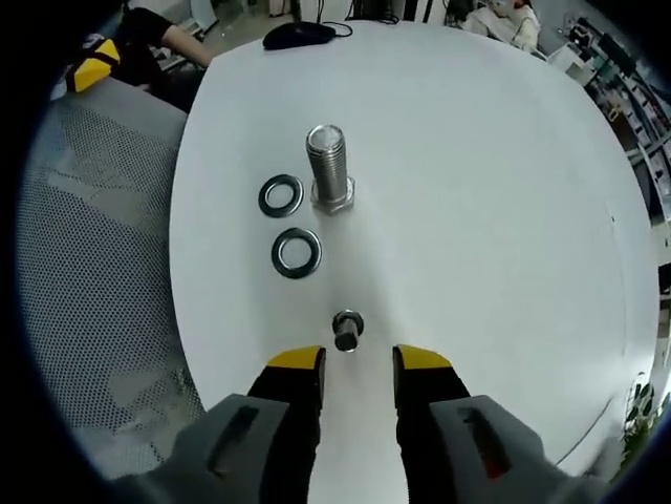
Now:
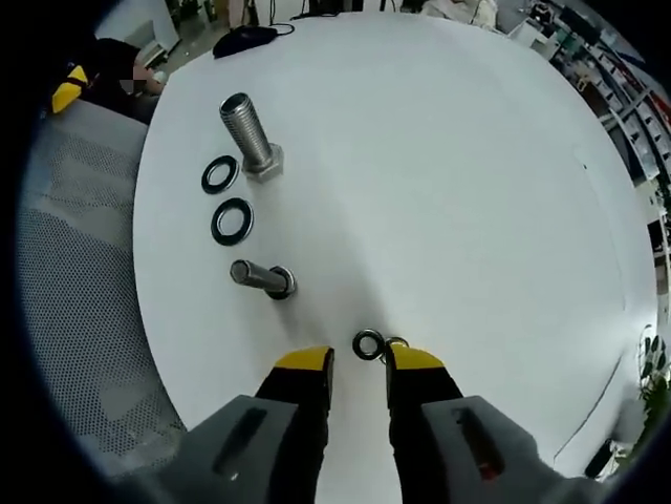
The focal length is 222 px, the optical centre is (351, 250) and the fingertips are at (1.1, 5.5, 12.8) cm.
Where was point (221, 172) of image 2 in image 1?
[283, 195]
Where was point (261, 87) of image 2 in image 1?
[316, 92]
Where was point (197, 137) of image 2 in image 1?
[242, 138]
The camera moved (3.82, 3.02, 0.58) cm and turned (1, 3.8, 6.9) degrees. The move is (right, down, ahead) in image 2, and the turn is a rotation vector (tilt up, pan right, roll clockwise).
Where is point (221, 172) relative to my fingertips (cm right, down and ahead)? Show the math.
Same point in image 1: (283, 195)
Lens distortion: too large to triangulate
Estimated depth ≈ 15.0 cm
Right of the camera ≈ -10.6 cm
Down from the camera ≈ -6.3 cm
Offset = (right, down, depth) − fingertips = (-10.6, -6.3, 15.0) − (1.1, 5.5, 12.8) = (-11.7, -11.8, 2.2) cm
Would closing now pinch that exact spot? no
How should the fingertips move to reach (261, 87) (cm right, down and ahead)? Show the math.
Same point in image 1: (316, 92)
Lens distortion: too large to triangulate
Estimated depth ≈ 17.7 cm
Right of the camera ≈ -9.8 cm
Down from the camera ≈ -17.6 cm
Offset = (right, down, depth) − fingertips = (-9.8, -17.6, 17.7) − (1.1, 5.5, 12.8) = (-10.9, -23.1, 4.9) cm
Would closing now pinch that exact spot? no
